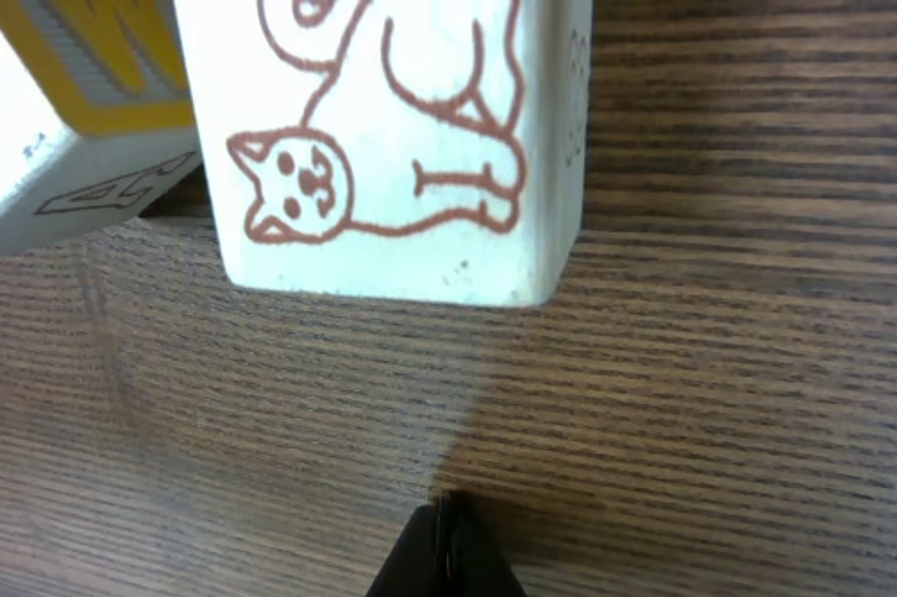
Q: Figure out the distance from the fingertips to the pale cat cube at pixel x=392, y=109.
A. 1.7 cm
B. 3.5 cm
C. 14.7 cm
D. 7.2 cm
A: D.
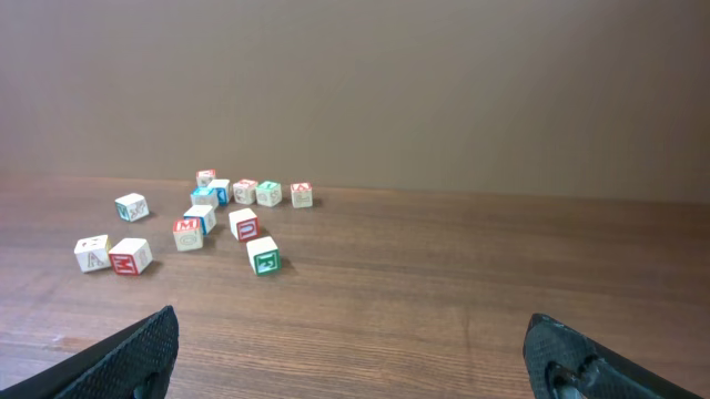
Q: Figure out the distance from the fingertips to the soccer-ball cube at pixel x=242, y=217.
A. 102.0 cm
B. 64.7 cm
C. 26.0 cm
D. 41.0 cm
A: D.
